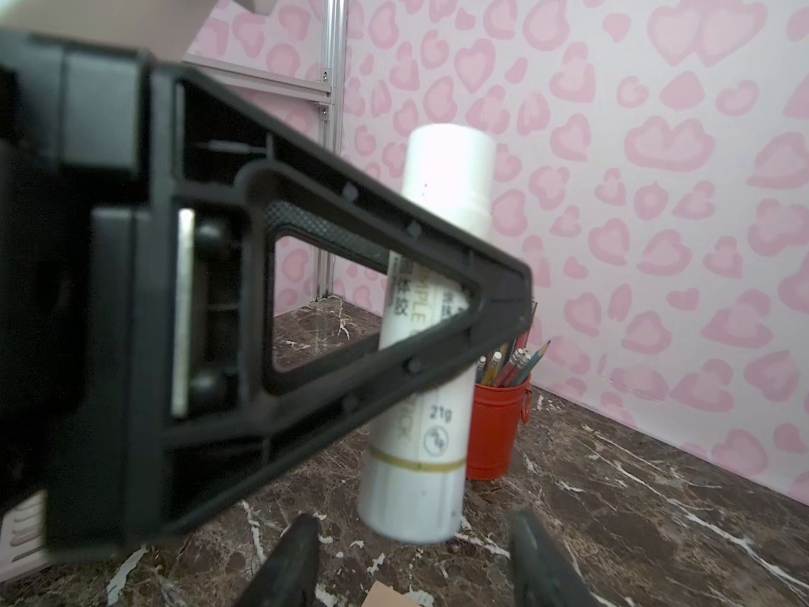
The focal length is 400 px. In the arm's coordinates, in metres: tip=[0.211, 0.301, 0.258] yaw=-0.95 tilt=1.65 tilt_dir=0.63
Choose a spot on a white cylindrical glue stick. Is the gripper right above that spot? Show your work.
White cylindrical glue stick: at (410, 499)
Spot straight below the gripper: (409, 505)
Error right in the picture ≈ 0.000 m
Error up in the picture ≈ -0.004 m
Picture right, in the arm's axes = (cos(yaw), sin(yaw)) = (cos(-0.95), sin(-0.95)) = (0.582, -0.813)
Picture up, in the arm's axes = (-sin(yaw), cos(yaw)) = (0.813, 0.582)
Move = error right * picture right + error up * picture up = 0.000 * (0.582, -0.813) + (-0.004) * (0.813, 0.582) = (-0.003, -0.002) m
Target = tip + move = (0.211, 0.301) + (-0.003, -0.002) = (0.208, 0.299) m
Distance to move = sqrt((-0.003)^2 + (-0.002)^2) = 0.004 m
Lined up (within 0.02 m)? 0.004 < 0.02, so yes
